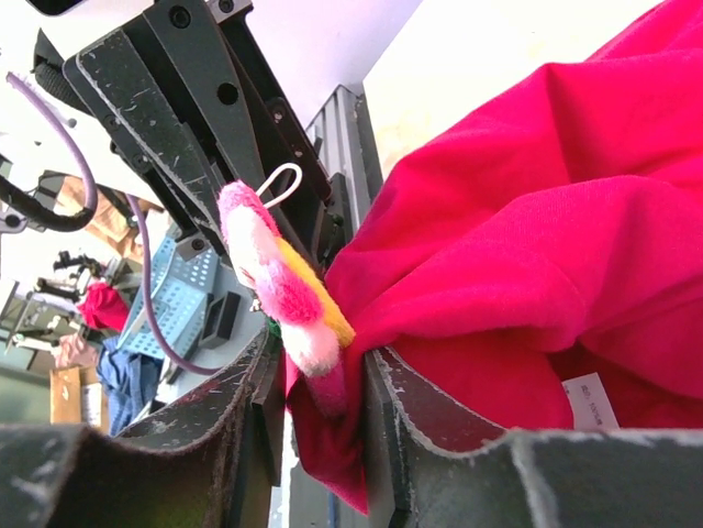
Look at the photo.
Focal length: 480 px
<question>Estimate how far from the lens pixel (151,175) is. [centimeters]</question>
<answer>I'd estimate 20.4 centimeters.</answer>
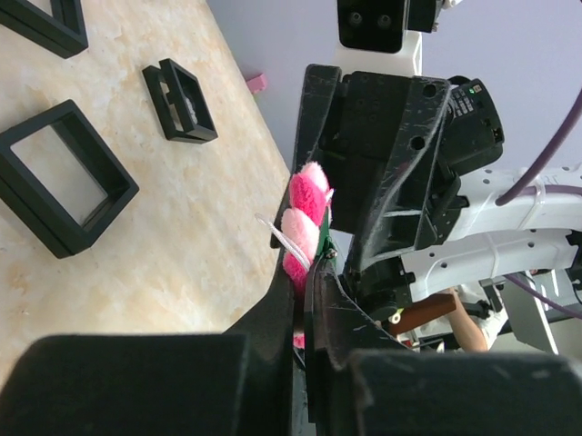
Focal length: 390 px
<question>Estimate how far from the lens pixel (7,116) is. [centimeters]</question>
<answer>I'd estimate 22.2 centimeters.</answer>
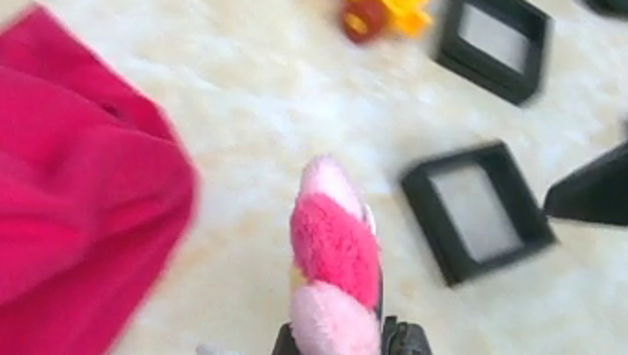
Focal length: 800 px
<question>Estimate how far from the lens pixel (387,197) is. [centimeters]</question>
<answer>I'd estimate 43.3 centimeters.</answer>
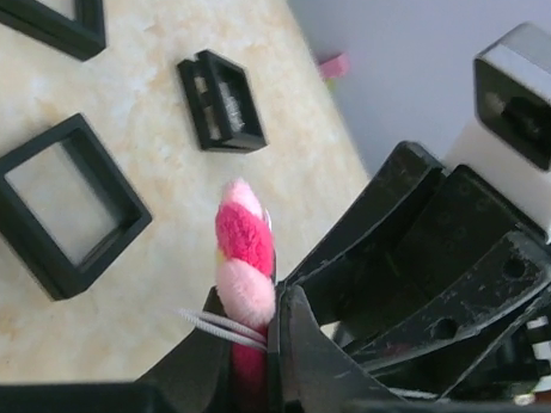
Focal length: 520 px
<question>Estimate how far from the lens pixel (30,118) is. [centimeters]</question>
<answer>I'd estimate 26.3 centimeters.</answer>
